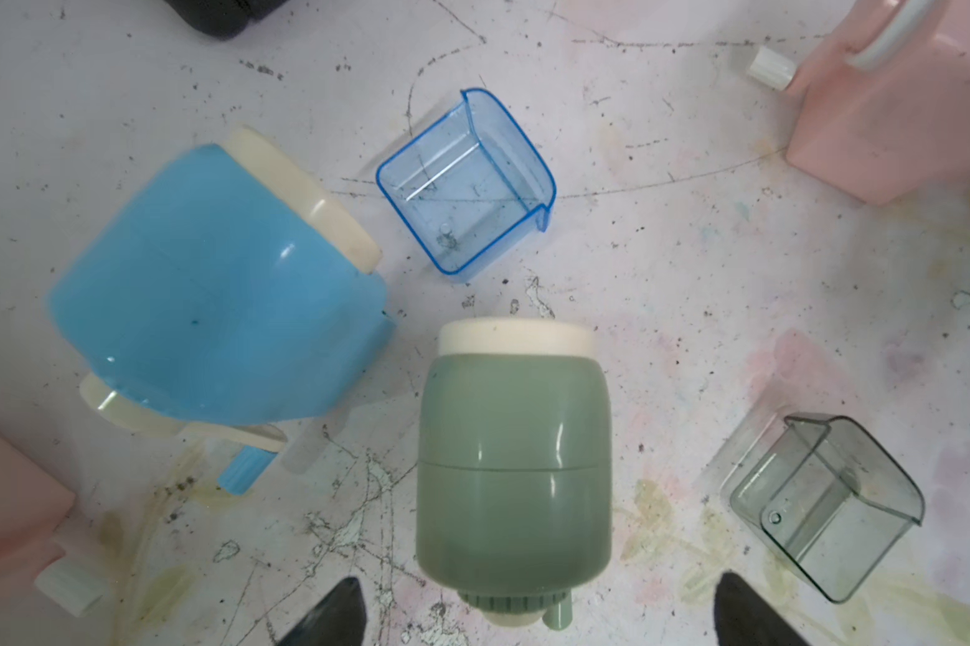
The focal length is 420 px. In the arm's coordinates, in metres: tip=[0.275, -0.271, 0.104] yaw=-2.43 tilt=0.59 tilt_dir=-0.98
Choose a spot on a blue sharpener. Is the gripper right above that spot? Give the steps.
Blue sharpener: at (209, 310)
Where the gripper would land: (539, 590)
Gap right in the picture ≈ -0.080 m
Gap up in the picture ≈ 0.062 m
Picture right, in the arm's axes = (cos(yaw), sin(yaw)) = (cos(-2.43), sin(-2.43)) = (-0.757, -0.653)
Picture up, in the arm's axes = (-sin(yaw), cos(yaw)) = (0.653, -0.757)
Move = gap right × picture right + gap up × picture up = -0.080 × (-0.757, -0.653) + 0.062 × (0.653, -0.757) = (0.101, 0.005) m
Target = tip + move = (0.275, -0.271) + (0.101, 0.005) = (0.376, -0.266) m
Length of the move = √(0.101² + 0.005²) = 0.101 m
Lined up (within 0.02 m)? 0.101 ≥ 0.02, so no
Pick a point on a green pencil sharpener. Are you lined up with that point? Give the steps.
Green pencil sharpener: at (514, 452)
Where the gripper would land: (539, 590)
Gap right in the picture ≈ -0.006 m
Gap up in the picture ≈ 0.030 m
Picture right, in the arm's axes = (cos(yaw), sin(yaw)) = (cos(-2.43), sin(-2.43)) = (-0.757, -0.653)
Picture up, in the arm's axes = (-sin(yaw), cos(yaw)) = (0.653, -0.757)
Move = gap right × picture right + gap up × picture up = -0.006 × (-0.757, -0.653) + 0.030 × (0.653, -0.757) = (0.024, -0.019) m
Target = tip + move = (0.275, -0.271) + (0.024, -0.019) = (0.299, -0.290) m
Length of the move = √(0.024² + (-0.019)²) = 0.031 m
Lined up (within 0.02 m)? 0.031 ≥ 0.02, so no
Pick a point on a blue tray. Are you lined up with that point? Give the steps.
Blue tray: at (465, 187)
Where the gripper would land: (539, 590)
Gap right in the picture ≈ -0.027 m
Gap up in the picture ≈ 0.136 m
Picture right, in the arm's axes = (cos(yaw), sin(yaw)) = (cos(-2.43), sin(-2.43)) = (-0.757, -0.653)
Picture up, in the arm's axes = (-sin(yaw), cos(yaw)) = (0.653, -0.757)
Move = gap right × picture right + gap up × picture up = -0.027 × (-0.757, -0.653) + 0.136 × (0.653, -0.757) = (0.109, -0.085) m
Target = tip + move = (0.275, -0.271) + (0.109, -0.085) = (0.384, -0.356) m
Length of the move = √(0.109² + (-0.085)²) = 0.138 m
Lined up (within 0.02 m)? 0.138 ≥ 0.02, so no
